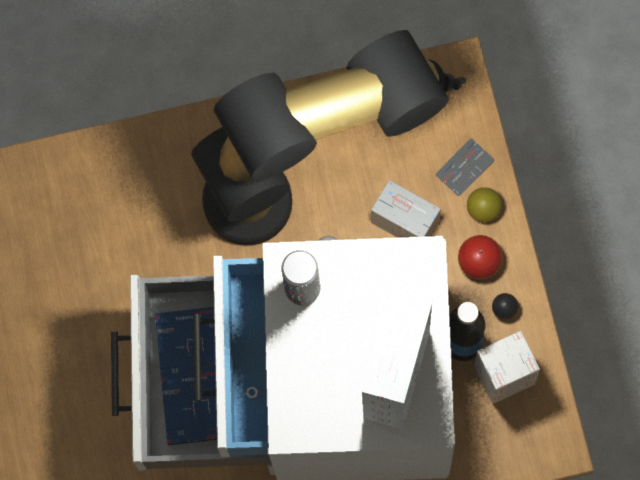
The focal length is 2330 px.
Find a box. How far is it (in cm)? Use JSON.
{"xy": [506, 367], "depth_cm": 355.5}
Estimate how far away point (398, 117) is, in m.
3.418
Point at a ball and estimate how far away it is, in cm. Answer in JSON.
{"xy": [505, 306], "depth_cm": 366.9}
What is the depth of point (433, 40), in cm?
448.8
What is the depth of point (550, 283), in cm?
436.6
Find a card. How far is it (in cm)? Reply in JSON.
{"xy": [465, 167], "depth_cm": 376.8}
